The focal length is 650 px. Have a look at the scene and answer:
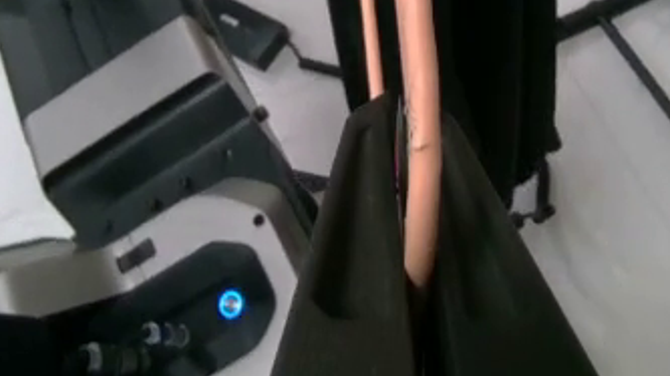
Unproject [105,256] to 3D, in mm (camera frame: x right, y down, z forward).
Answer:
(-144, 43, 415)

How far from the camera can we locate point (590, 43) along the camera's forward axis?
1.17 meters

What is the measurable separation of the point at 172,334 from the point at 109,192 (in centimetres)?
11.2

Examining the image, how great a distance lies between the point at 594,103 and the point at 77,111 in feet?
3.12

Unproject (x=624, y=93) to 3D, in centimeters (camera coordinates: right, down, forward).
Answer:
(51.4, -16.8, 113.2)

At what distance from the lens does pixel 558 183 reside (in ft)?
3.65

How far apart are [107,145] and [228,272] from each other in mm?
122

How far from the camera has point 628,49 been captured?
114.9 cm

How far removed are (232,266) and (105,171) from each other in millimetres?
115

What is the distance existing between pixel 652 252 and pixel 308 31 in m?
0.75

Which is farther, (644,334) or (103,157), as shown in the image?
(644,334)

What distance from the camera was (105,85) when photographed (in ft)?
1.44

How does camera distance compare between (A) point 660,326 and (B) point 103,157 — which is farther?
(A) point 660,326

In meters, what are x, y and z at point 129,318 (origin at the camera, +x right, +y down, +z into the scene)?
(-0.126, 0.080, 0.407)

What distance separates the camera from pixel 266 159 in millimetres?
420

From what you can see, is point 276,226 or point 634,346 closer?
point 276,226

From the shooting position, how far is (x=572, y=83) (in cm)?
115.8

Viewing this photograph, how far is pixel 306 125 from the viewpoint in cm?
124.2

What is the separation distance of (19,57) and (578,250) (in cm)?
89.6

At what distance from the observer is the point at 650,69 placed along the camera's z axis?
113.6 cm

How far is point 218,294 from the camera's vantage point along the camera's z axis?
0.41 m
